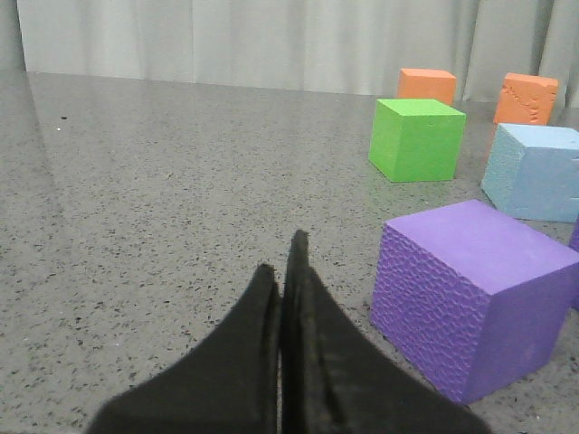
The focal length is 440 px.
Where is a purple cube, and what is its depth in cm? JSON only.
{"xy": [475, 289], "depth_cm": 16.4}
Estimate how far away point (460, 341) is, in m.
0.175
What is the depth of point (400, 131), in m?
0.381
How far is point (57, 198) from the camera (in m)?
0.339
